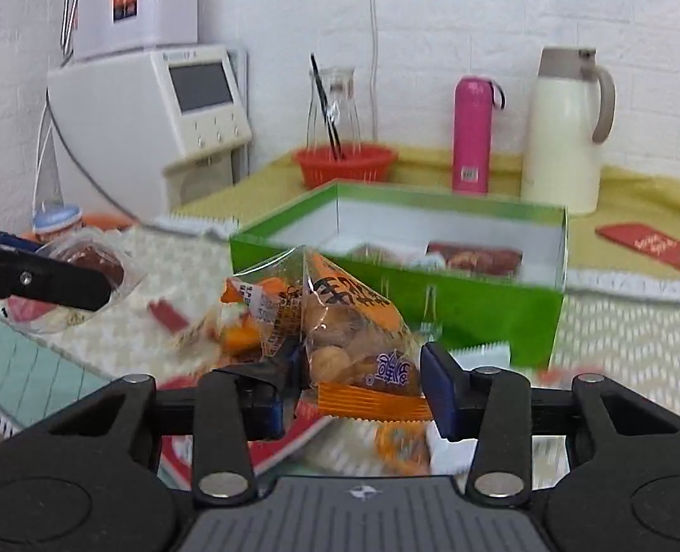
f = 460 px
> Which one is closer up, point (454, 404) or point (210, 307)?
Point (454, 404)
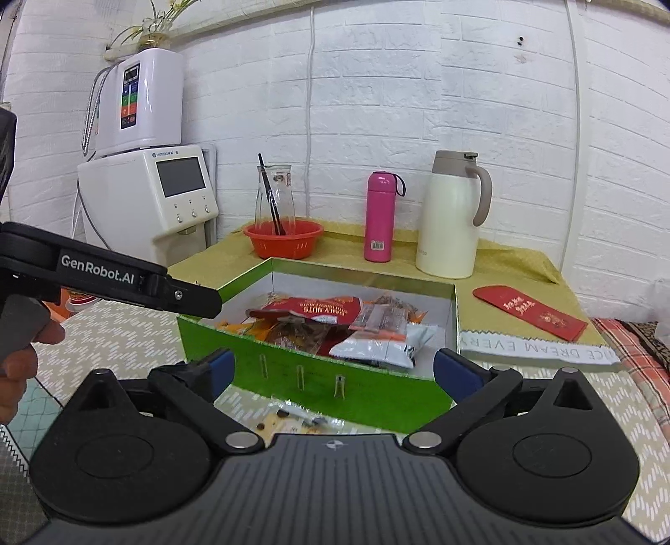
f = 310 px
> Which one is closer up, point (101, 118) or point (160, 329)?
Point (160, 329)
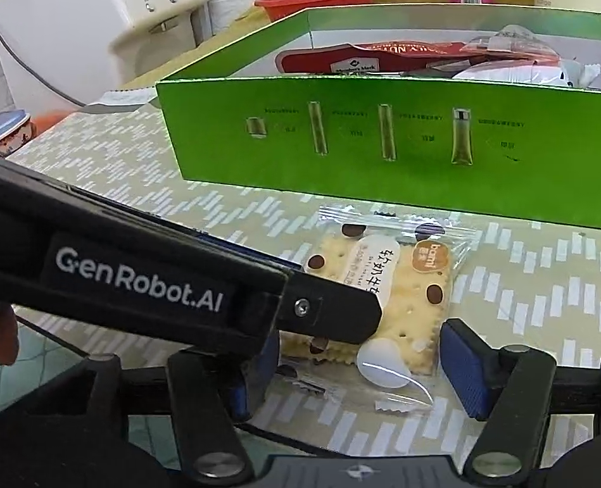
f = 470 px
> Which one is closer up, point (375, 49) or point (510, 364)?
Point (510, 364)
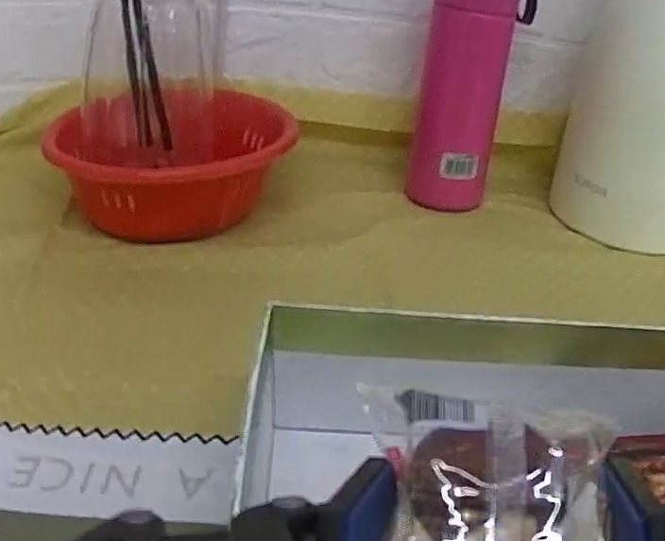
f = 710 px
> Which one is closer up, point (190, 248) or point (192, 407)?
Point (192, 407)
